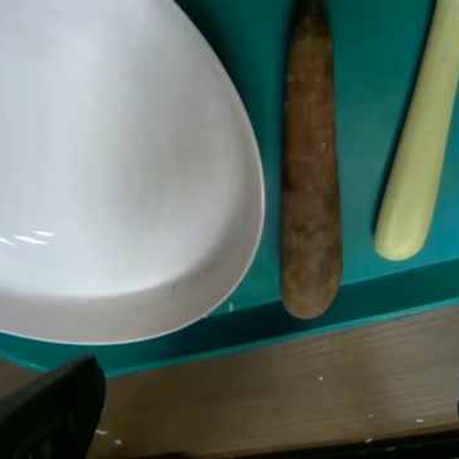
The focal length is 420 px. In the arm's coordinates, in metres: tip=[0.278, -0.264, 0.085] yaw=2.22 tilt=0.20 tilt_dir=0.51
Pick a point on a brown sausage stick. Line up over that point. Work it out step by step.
Brown sausage stick: pixel (311, 204)
Going straight down, the gripper lands at: (286, 207)
Error right in the picture ≈ 0.009 m
Error up in the picture ≈ 0.003 m
Picture right, in the arm's axes = (cos(yaw), sin(yaw)) = (cos(2.22), sin(2.22)) = (-0.605, 0.797)
Picture up, in the arm's axes = (-sin(yaw), cos(yaw)) = (-0.797, -0.605)
Move = error right × picture right + error up × picture up = 0.009 × (-0.605, 0.797) + 0.003 × (-0.797, -0.605) = (-0.008, 0.005) m
Goal = tip + move = (0.278, -0.264) + (-0.008, 0.005) = (0.270, -0.259) m
Length of the move = √((-0.008)² + 0.005²) = 0.009 m
Lined up before moving (within 0.02 m)? 0.009 < 0.02, so yes
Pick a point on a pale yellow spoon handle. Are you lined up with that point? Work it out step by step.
Pale yellow spoon handle: pixel (411, 195)
Going straight down, the gripper lands at: (286, 207)
Error right in the picture ≈ 0.049 m
Error up in the picture ≈ -0.002 m
Picture right, in the arm's axes = (cos(yaw), sin(yaw)) = (cos(2.22), sin(2.22)) = (-0.605, 0.797)
Picture up, in the arm's axes = (-sin(yaw), cos(yaw)) = (-0.797, -0.605)
Move = error right × picture right + error up × picture up = 0.049 × (-0.605, 0.797) + (-0.002) × (-0.797, -0.605) = (-0.028, 0.040) m
Goal = tip + move = (0.278, -0.264) + (-0.028, 0.040) = (0.250, -0.224) m
Length of the move = √((-0.028)² + 0.040²) = 0.049 m
Lined up (within 0.02 m)? 0.049 ≥ 0.02, so no
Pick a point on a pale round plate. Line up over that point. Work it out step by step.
Pale round plate: pixel (70, 189)
Going straight down, the gripper lands at: (286, 207)
Error right in the picture ≈ -0.088 m
Error up in the picture ≈ -0.006 m (as if seen from straight overhead; perspective puts the point's pixel above the landing spot)
Picture right, in the arm's axes = (cos(yaw), sin(yaw)) = (cos(2.22), sin(2.22)) = (-0.605, 0.797)
Picture up, in the arm's axes = (-sin(yaw), cos(yaw)) = (-0.797, -0.605)
Move = error right × picture right + error up × picture up = -0.088 × (-0.605, 0.797) + (-0.006) × (-0.797, -0.605) = (0.058, -0.067) m
Goal = tip + move = (0.278, -0.264) + (0.058, -0.067) = (0.336, -0.331) m
Length of the move = √(0.058² + (-0.067)²) = 0.089 m
Lined up before moving (within 0.02 m)? 0.089 ≥ 0.02, so no
